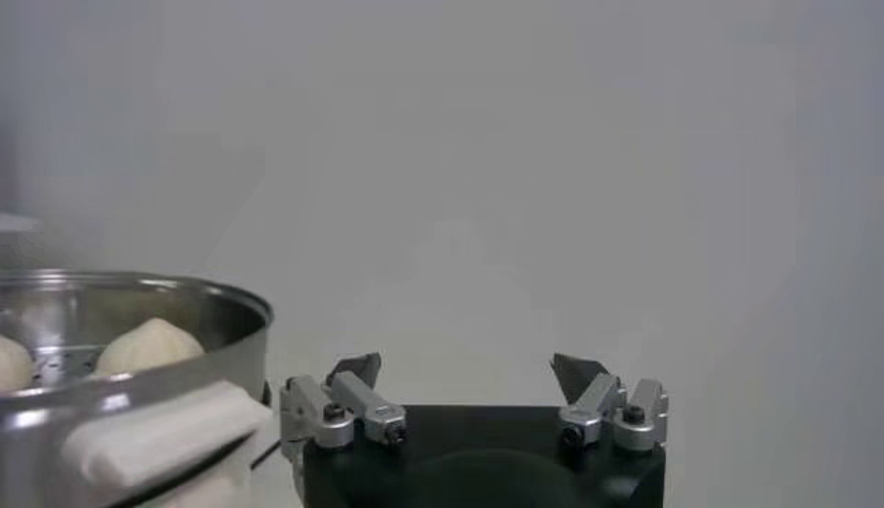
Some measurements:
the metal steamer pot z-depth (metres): 0.206
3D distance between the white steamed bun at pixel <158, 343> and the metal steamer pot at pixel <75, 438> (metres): 0.169
